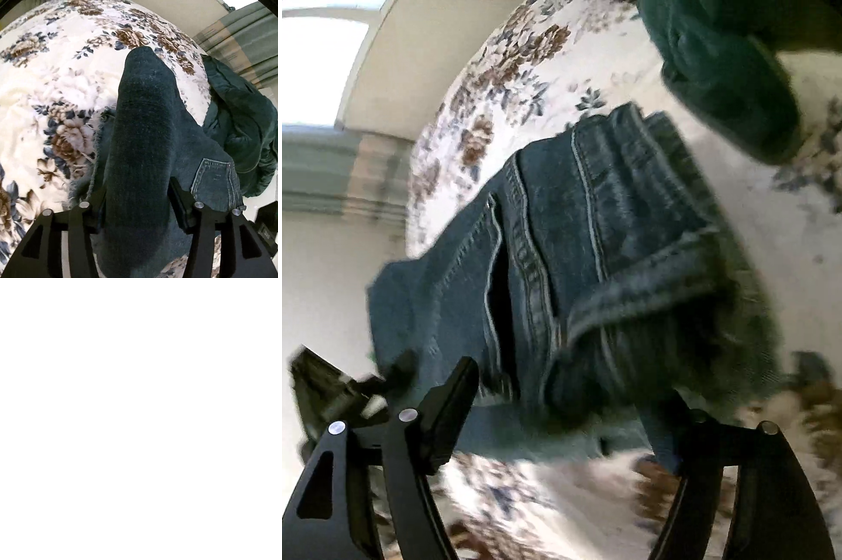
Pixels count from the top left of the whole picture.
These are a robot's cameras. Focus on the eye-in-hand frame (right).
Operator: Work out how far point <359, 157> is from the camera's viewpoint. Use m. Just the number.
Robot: 1.037
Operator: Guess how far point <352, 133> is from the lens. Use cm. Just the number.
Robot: 89.7
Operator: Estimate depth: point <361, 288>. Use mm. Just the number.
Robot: 1507
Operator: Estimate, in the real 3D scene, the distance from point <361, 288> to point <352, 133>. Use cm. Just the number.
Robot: 109.1
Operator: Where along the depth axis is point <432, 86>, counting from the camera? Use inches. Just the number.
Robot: 36.8
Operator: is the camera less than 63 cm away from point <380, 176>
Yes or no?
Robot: no
